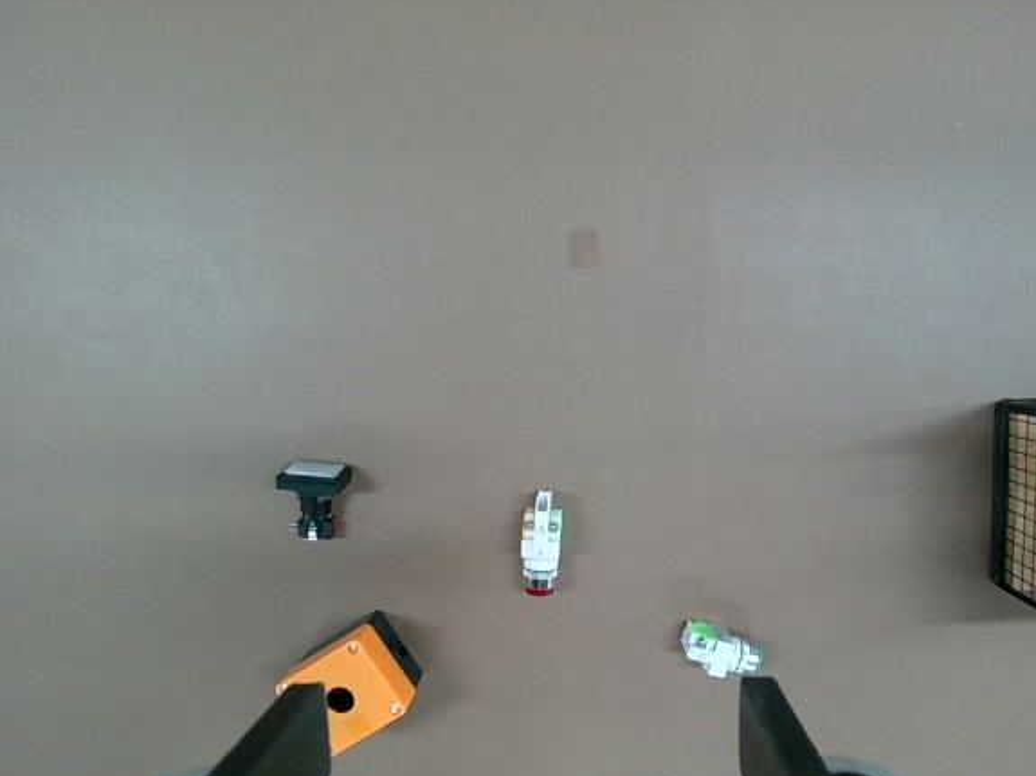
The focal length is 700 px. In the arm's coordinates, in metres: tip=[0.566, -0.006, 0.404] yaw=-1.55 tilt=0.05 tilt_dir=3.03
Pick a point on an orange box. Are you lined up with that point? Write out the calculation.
Orange box: at (366, 668)
Where the gripper would land: (573, 439)
Gap right in the image ≈ -0.161 m
Gap up in the image ≈ -0.165 m
Image right, in the arm's axes = (cos(yaw), sin(yaw)) = (cos(-1.55), sin(-1.55)) = (0.021, -1.000)
Image up, in the arm's axes = (-sin(yaw), cos(yaw)) = (1.000, 0.021)
Move = gap right × image right + gap up × image up = -0.161 × (0.021, -1.000) + (-0.165) × (1.000, 0.021) = (-0.168, 0.158) m
Target = tip + move = (0.566, -0.006) + (-0.168, 0.158) = (0.398, 0.152) m
Distance to move = √((-0.168)² + 0.158²) = 0.231 m
Lined up (within 0.02 m)? 0.231 ≥ 0.02, so no
